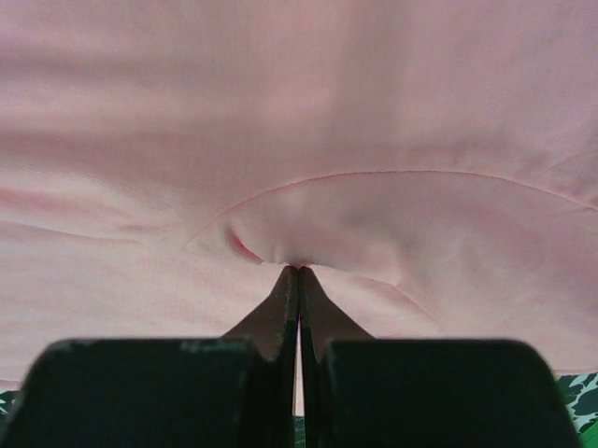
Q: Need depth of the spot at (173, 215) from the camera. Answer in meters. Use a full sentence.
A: The camera is separated from the spot at (173, 215) by 0.147 m.
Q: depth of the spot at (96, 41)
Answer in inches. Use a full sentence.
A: Along the camera's viewing axis, the spot at (96, 41) is 4.4 in out.
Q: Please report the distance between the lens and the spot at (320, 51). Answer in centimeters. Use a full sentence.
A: The depth of the spot at (320, 51) is 11.4 cm.
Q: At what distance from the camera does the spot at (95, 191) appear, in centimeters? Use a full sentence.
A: The range from the camera to the spot at (95, 191) is 14.2 cm.
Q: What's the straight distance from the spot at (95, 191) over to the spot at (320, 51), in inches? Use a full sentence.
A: The distance from the spot at (95, 191) to the spot at (320, 51) is 3.9 in.
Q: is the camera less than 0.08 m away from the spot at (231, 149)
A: no
